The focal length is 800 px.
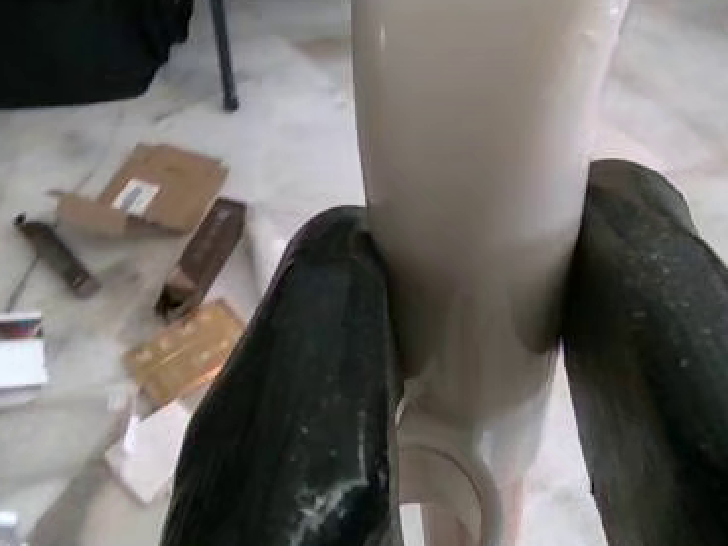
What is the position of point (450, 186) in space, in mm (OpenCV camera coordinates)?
(8, -8, 69)

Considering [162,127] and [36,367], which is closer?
[36,367]

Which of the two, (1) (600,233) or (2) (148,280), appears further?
(2) (148,280)

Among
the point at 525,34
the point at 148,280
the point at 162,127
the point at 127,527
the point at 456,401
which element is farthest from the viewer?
the point at 162,127

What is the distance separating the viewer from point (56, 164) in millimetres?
1157

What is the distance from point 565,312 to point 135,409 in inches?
33.97

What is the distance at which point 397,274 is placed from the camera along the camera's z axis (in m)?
0.078

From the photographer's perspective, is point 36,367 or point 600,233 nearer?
point 600,233

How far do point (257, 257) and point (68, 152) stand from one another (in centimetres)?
37.7

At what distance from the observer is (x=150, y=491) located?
0.822m

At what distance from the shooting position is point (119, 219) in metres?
1.029

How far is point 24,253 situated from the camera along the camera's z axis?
3.423 ft

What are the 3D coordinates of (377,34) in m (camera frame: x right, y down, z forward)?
(0.001, -0.020, 0.066)

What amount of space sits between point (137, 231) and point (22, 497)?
369mm

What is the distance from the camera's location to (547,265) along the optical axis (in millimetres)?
76

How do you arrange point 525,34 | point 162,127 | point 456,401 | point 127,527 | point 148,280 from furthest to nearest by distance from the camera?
point 162,127 > point 148,280 > point 127,527 > point 456,401 > point 525,34

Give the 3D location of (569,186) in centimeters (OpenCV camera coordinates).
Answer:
(1.8, -0.8, 7.1)

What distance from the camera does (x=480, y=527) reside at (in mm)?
100

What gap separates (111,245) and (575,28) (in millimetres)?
1044

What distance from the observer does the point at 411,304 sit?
80 mm

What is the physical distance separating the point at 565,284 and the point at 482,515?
0.115 feet

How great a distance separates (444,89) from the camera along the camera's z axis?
0.065m
